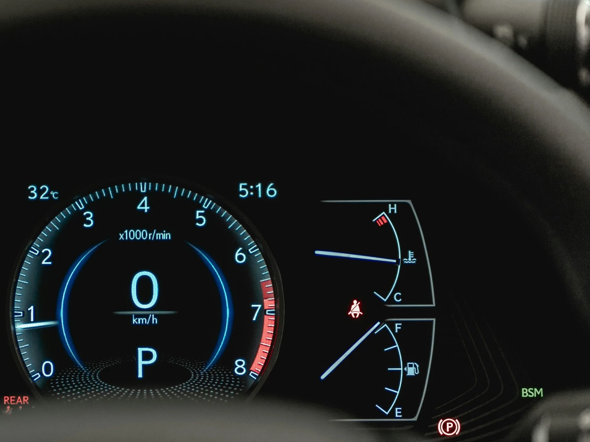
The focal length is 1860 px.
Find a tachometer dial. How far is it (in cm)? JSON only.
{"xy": [145, 299], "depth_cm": 77.7}
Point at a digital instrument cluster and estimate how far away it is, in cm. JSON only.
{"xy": [133, 306], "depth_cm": 77.5}
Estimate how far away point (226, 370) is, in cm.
76.3
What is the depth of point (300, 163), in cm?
75.6
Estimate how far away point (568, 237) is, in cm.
46.6
